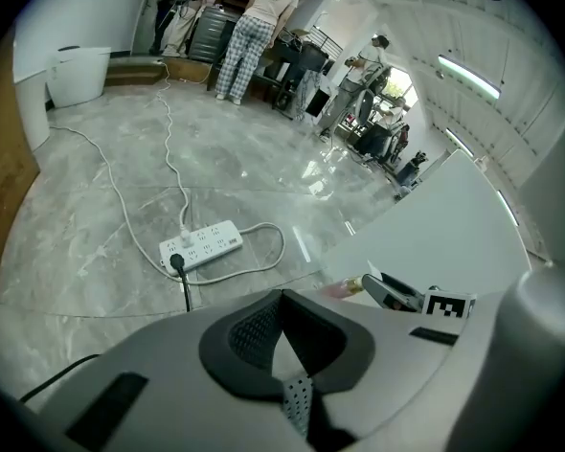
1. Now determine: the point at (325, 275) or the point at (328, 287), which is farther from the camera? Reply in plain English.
The point at (325, 275) is further.
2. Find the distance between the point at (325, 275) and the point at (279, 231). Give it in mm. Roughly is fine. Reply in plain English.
Around 243 millimeters, point to point.
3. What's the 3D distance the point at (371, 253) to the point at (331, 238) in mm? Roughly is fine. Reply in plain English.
My estimate is 264 millimeters.
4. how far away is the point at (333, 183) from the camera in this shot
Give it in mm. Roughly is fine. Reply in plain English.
It's about 1062 millimeters away.
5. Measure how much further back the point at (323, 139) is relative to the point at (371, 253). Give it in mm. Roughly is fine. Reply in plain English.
Estimated 1476 millimeters.
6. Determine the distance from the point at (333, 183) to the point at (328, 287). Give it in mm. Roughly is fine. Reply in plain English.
Best guess: 912 millimeters.
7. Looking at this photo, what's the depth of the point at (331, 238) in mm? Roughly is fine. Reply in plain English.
Estimated at 669 millimeters.
